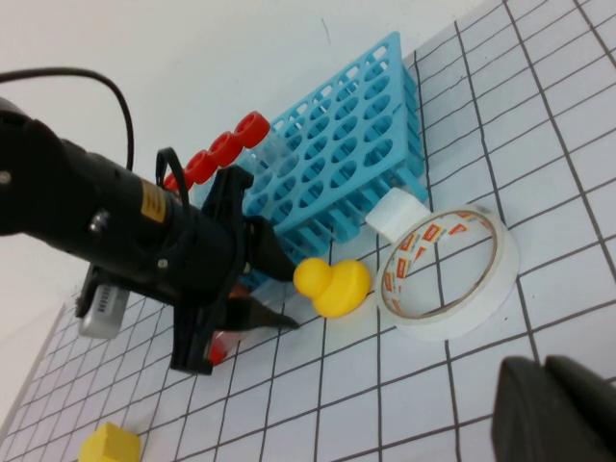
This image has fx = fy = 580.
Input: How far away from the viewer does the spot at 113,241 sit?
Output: Roughly 0.305 metres.
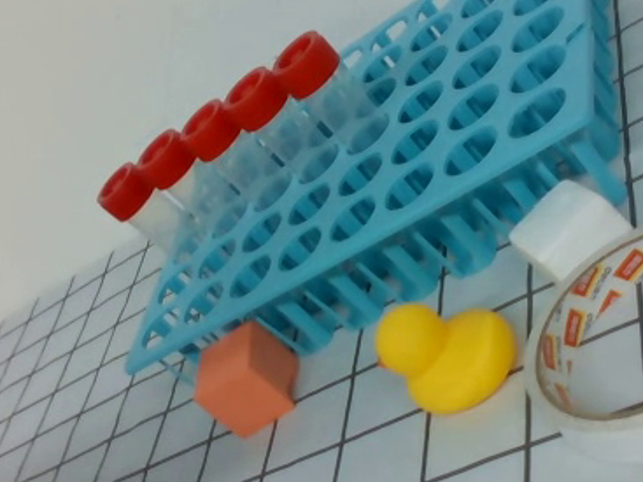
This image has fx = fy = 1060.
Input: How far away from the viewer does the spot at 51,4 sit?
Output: Roughly 0.651 metres.
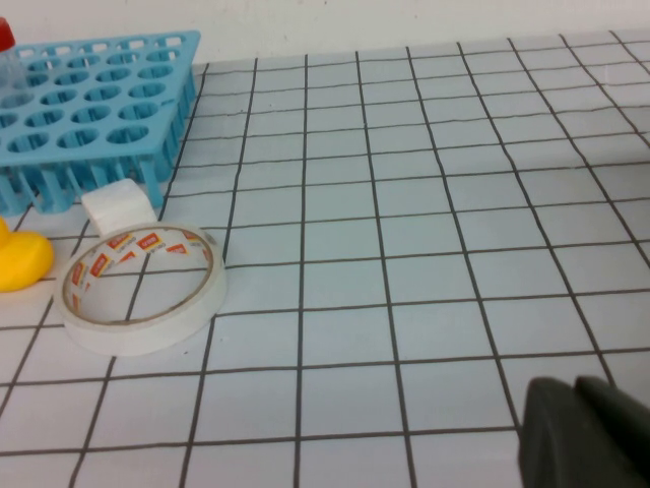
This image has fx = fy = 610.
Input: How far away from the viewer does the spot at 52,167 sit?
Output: Roughly 0.364 metres.
